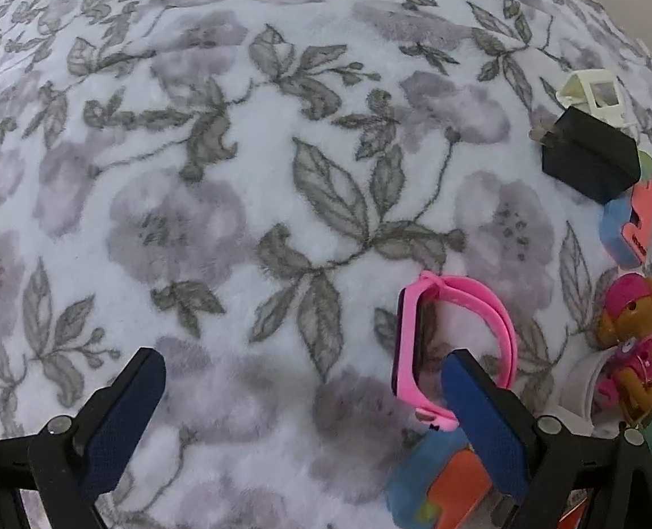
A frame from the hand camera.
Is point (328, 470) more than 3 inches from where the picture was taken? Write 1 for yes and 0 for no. 1
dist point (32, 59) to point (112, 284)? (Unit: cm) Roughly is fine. ~23 centimeters
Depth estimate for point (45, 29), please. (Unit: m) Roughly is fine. Point (45, 29) sits about 0.18 meters away.
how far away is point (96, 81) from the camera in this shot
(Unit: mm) 169 millimeters.
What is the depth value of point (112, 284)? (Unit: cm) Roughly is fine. About 15 centimeters.
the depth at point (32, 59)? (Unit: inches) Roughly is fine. 7 inches from the camera.
